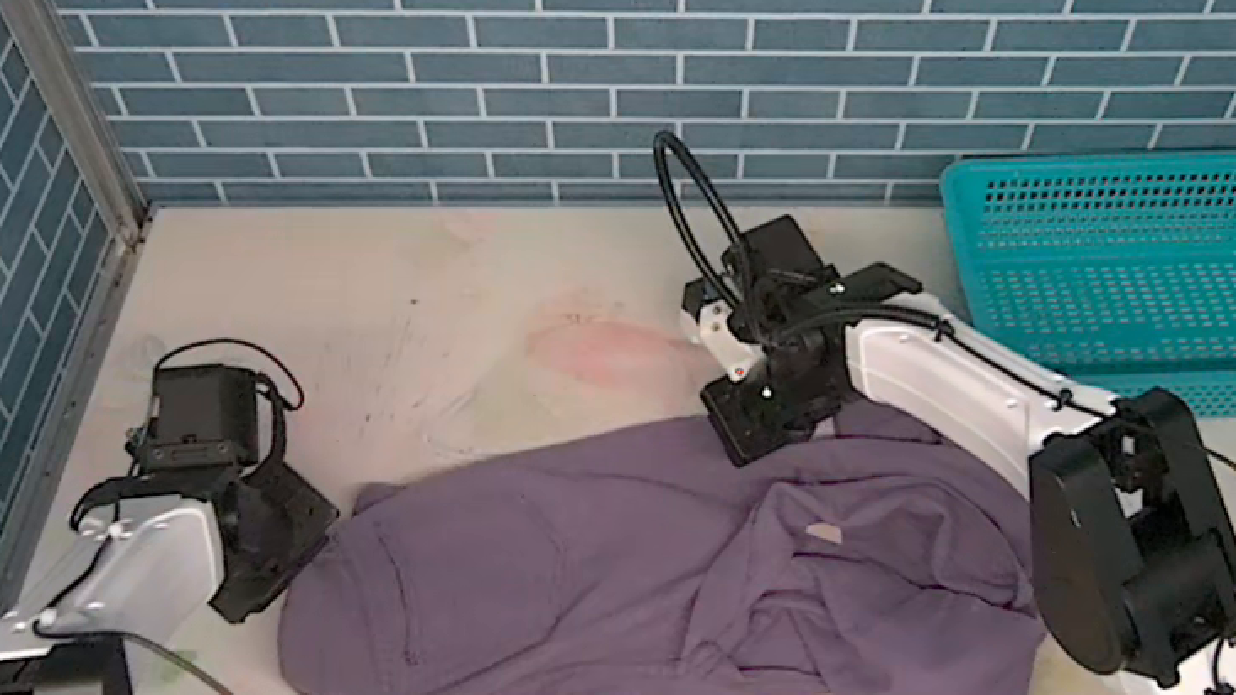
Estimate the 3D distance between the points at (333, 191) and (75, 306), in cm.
26.6
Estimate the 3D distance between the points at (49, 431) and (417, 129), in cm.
43.4
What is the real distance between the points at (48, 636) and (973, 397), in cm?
46.9
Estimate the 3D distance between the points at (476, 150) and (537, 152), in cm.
6.1
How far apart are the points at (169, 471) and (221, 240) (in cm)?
55.4
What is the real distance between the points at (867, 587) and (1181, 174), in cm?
50.5
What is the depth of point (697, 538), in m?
0.974
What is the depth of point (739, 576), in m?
0.932
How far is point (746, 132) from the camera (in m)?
1.198
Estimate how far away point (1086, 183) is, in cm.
114.5
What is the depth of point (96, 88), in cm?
115.7
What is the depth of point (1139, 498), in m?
0.682
